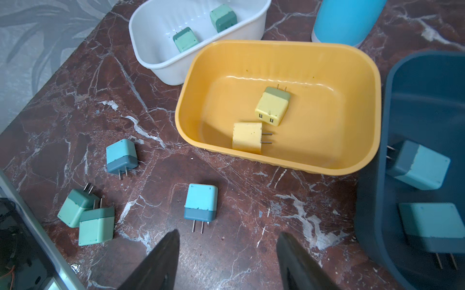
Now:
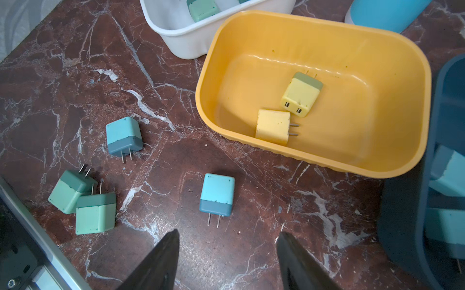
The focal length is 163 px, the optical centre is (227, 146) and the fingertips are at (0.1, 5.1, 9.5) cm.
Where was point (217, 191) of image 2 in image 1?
[199, 199]
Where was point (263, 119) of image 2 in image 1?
[238, 130]
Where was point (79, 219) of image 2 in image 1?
[82, 231]
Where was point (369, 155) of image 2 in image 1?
[340, 155]
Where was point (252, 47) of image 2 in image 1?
[228, 70]
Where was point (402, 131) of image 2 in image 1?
[362, 130]
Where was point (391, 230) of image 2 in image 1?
[364, 229]
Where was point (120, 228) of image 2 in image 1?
[117, 240]
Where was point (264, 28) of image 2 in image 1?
[235, 53]
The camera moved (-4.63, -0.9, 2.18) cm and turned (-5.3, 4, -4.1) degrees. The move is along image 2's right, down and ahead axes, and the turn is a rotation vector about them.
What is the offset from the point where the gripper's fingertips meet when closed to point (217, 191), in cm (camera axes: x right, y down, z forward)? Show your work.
Match in image 1: (199, 199)
Lens distortion: small
Corrected for the turn = (199, 199) rotated by (5.3, -4, 4.1) degrees = (185, 181)
Parallax in x = 185 - 217 = -32 px
Pixels from centre = 185 - 227 = -42 px
Depth = (focal length × move right - pixels from centre × move ahead) / parallax = (163 × (-4.63) - (-42) × 2.18) / (-32) = (-754.69 - (-91.56)) / (-32) = -663.13 / (-32) = 20.7 cm
Right of the camera ≈ -1.3 cm
Down from the camera ≈ 5.3 cm
Offset = (right, down, depth) - fingertips = (-1.3, 5.3, 20.7) - (0.1, 5.1, 9.5) = (-1.4, 0.2, 11.2) cm
Is that point where the fingertips would close? no
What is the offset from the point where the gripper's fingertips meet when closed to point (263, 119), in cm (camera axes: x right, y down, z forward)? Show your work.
Match in image 1: (238, 130)
Lens distortion: small
Corrected for the turn = (238, 130) rotated by (5.3, -4, 4.1) degrees = (228, 115)
Parallax in x = 228 - 263 = -35 px
Pixels from centre = 228 - 227 = 1 px
Depth = (focal length × move right - pixels from centre × move ahead) / parallax = (163 × (-4.63) - 1 × 2.18) / (-35) = (-754.69 - 2.18) / (-35) = -756.87 / (-35) = 21.6 cm
Right of the camera ≈ 4.8 cm
Down from the camera ≈ -3.3 cm
Offset = (right, down, depth) - fingertips = (4.8, -3.3, 21.6) - (0.1, 5.1, 9.5) = (4.7, -8.4, 12.1) cm
Is that point where the fingertips would close? no
